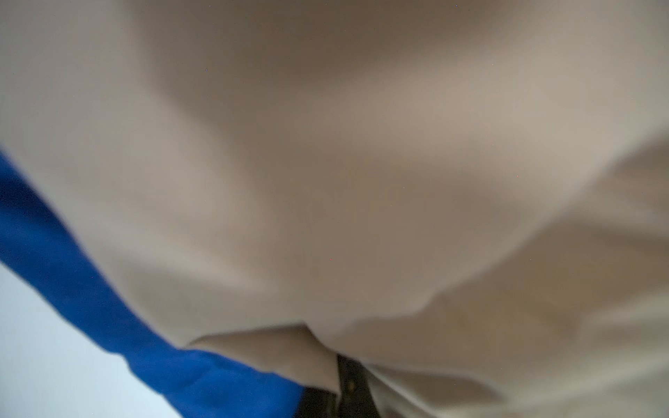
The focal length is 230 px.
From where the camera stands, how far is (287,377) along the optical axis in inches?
3.29

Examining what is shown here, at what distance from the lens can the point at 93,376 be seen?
0.114m

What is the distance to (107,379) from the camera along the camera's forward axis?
115 millimetres

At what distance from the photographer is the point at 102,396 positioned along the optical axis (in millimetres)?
118

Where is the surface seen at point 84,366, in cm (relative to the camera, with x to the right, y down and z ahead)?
(-11.9, 7.3, 11.2)

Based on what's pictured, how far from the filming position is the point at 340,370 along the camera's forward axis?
0.250ft

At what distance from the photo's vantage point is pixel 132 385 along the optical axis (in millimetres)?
117

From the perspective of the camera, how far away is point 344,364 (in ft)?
0.252

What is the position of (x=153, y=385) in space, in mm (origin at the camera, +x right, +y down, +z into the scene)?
(-78, 73, 101)

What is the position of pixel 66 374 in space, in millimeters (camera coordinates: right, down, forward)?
(-128, 76, 113)

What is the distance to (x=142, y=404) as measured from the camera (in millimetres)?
121

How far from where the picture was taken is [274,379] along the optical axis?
0.339 ft
